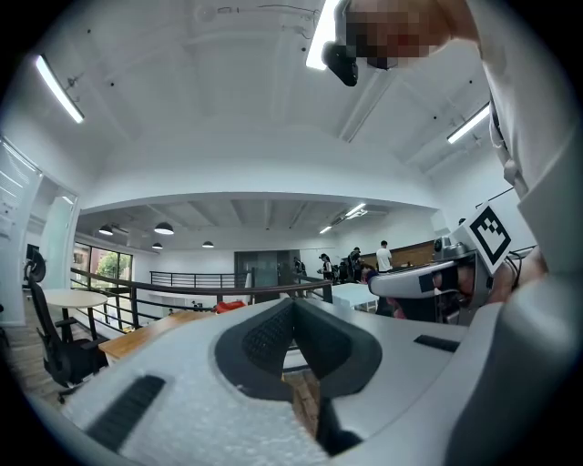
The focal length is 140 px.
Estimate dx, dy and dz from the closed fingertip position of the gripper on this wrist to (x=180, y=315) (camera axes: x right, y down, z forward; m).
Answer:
(-1.088, 0.784, 0.901)

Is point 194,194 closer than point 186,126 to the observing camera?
Yes

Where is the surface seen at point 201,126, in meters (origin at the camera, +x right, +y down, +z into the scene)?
(-1.577, -1.855, 1.843)

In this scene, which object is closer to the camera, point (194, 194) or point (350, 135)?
point (194, 194)

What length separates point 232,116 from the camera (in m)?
1.965

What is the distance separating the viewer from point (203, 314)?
3.736 feet

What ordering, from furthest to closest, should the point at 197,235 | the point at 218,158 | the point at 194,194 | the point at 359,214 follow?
the point at 197,235 > the point at 359,214 > the point at 218,158 > the point at 194,194

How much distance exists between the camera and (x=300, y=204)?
5425 mm

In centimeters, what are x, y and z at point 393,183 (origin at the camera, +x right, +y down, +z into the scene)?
(206.6, -95.7, 231.0)

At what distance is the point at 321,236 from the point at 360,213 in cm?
306.8

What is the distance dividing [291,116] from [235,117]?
1.024m

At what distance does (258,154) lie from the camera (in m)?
1.890

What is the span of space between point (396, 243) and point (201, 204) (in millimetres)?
7619

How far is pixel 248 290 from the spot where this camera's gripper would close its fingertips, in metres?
1.560

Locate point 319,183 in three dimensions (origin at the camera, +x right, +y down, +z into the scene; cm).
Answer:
(42.5, -69.9, 193.7)

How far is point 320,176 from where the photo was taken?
1979 millimetres

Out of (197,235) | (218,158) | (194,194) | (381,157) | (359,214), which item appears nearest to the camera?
(194,194)

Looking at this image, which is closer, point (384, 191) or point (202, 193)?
point (202, 193)

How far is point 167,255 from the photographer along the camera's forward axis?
233.72 inches

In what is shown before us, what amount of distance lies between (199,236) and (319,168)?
678.6cm

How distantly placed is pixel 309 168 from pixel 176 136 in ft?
8.077

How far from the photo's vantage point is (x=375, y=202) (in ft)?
7.181

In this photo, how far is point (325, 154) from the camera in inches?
83.65

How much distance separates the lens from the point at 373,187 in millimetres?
2142

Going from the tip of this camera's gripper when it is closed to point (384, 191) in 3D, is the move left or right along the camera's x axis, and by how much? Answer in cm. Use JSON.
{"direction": "right", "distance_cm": 172.7}

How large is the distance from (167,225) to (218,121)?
9.273 ft

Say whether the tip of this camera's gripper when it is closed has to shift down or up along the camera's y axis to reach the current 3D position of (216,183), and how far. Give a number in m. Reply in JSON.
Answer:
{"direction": "up", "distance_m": 0.689}
